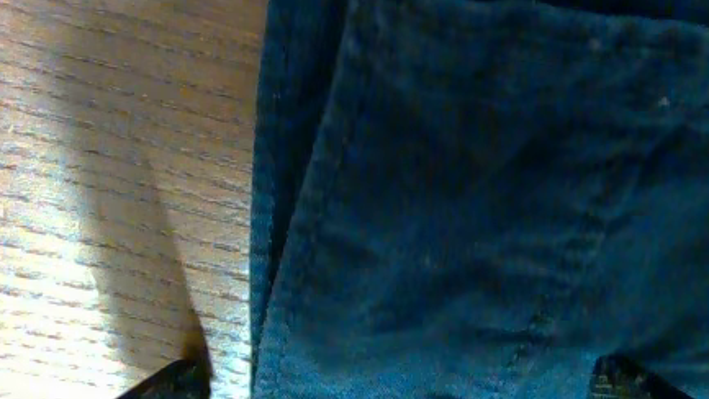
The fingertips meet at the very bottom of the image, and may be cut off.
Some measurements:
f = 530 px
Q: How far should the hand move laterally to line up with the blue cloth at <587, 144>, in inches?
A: 1.2in to the right, more or less.
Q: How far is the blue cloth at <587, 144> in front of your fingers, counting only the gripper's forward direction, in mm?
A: 11mm more.
